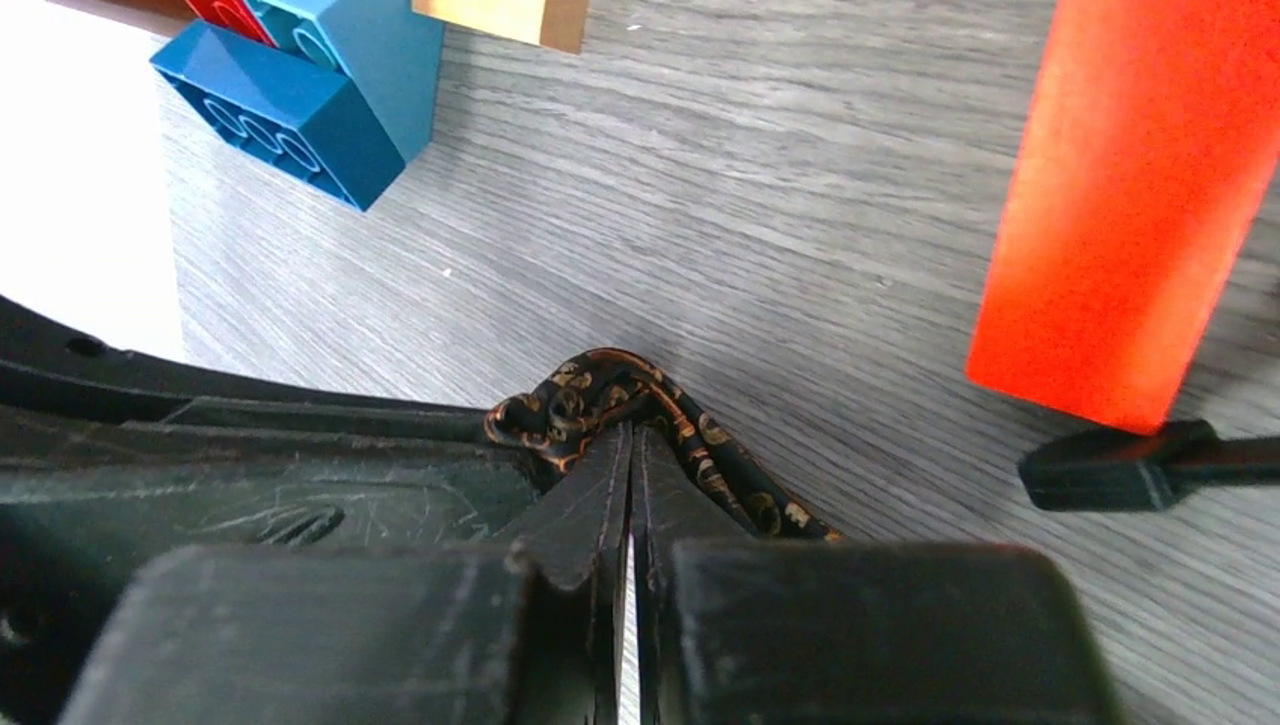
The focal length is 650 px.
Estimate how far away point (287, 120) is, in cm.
15.7
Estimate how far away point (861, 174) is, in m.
0.112
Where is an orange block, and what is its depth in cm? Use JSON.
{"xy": [1149, 154], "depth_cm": 7.3}
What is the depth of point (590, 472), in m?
0.109
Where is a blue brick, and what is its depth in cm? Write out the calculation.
Location: (286, 109)
Endpoints: (163, 48), (404, 169)
Apparent size = sqrt((404 - 163)^2 + (169 - 48)^2) = 270 px
True size ≈ 7.1 cm
Depth = focal length * true size / apparent size = 650 * 7.1 / 270 = 17.1 cm
